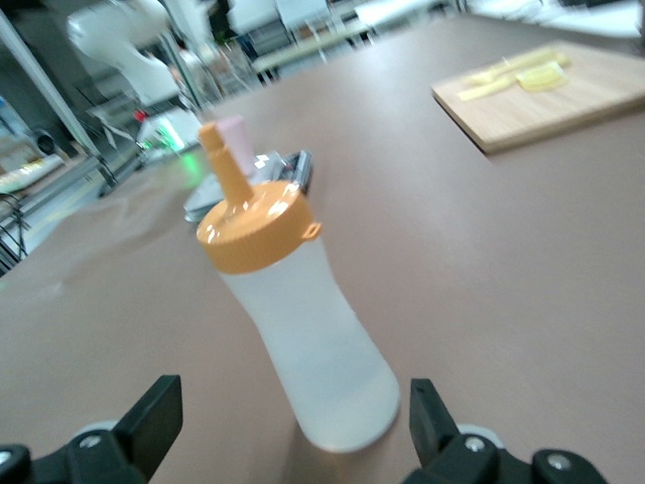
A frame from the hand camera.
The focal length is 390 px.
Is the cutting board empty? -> No, there are pale yellow pieces lying on it.
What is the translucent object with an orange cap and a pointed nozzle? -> A squeeze bottle
What distance along the pointing axis separates the jaws from the spot at (297,329)? Use mm. -> 31 mm.
Please give the horizontal and the vertical move that line up the jaws with the spot at (297,329). Use mm. -> 2 mm to the left, then 14 mm up.
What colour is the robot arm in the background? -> The robot arm in the background is white.
